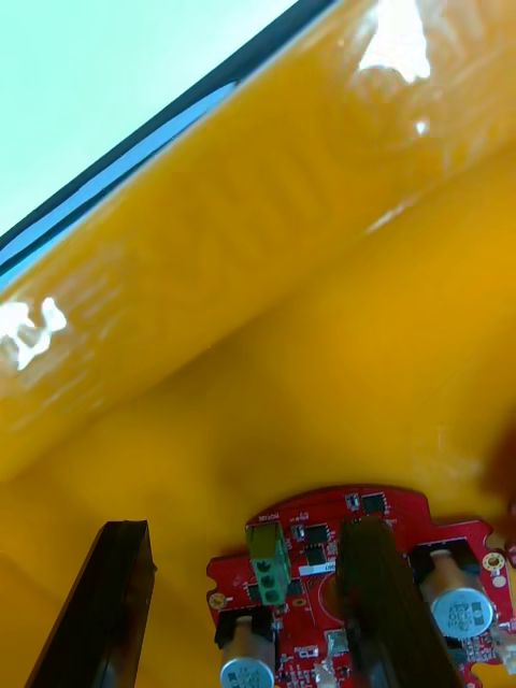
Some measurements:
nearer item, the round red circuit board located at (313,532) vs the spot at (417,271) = spot at (417,271)
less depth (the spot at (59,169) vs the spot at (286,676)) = spot at (59,169)
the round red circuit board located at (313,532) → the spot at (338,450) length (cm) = 2.8
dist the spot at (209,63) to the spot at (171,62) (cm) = 0.8
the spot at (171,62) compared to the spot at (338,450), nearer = spot at (171,62)
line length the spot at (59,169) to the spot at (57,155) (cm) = 0.3
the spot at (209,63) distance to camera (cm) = 8.6
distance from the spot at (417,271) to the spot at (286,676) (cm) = 13.6
